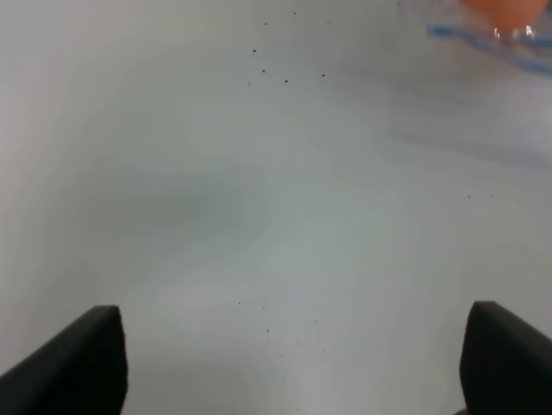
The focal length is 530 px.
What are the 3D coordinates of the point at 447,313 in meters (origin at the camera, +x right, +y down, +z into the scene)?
(0.085, 0.053, 0.267)

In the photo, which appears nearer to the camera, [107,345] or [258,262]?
[107,345]

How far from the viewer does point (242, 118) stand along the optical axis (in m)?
0.286

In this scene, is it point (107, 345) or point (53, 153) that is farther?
point (53, 153)

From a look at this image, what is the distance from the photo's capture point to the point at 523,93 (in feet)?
0.939

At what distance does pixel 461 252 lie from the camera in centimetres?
27.2

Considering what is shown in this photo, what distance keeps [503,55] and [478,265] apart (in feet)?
0.372

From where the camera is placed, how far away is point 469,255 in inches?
10.70

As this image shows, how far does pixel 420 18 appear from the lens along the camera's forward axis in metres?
0.293

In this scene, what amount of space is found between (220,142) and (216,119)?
0.51 inches

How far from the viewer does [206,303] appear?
0.269m

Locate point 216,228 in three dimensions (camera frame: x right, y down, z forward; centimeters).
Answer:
(-3.0, 1.1, 27.5)

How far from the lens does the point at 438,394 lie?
26.0 cm

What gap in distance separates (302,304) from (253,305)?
2.4cm

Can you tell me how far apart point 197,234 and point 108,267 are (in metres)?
0.047

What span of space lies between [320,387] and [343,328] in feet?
0.098

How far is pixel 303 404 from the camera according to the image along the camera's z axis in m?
0.255

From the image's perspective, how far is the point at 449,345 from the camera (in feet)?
0.870

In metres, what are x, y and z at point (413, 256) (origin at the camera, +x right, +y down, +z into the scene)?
(0.070, 0.025, 0.272)
